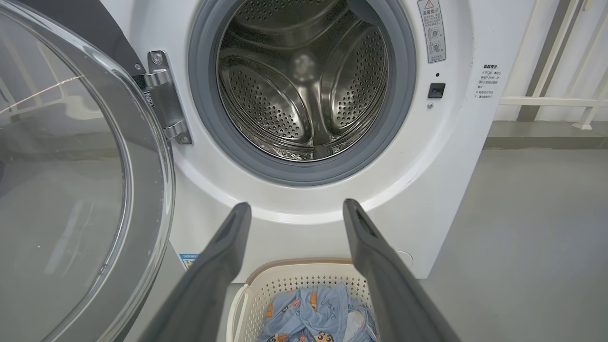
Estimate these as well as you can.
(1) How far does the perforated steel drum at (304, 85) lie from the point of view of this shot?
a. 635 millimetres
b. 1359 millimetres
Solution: a. 635 millimetres
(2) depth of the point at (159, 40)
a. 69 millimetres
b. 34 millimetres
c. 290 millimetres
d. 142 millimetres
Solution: c. 290 millimetres
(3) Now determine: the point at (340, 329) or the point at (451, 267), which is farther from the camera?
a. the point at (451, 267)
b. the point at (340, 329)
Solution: a. the point at (451, 267)
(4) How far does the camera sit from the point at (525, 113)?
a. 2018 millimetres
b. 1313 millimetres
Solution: b. 1313 millimetres
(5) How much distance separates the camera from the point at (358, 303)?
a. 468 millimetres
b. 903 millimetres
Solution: a. 468 millimetres
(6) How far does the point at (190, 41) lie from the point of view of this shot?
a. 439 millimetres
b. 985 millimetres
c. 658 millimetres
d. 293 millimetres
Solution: d. 293 millimetres
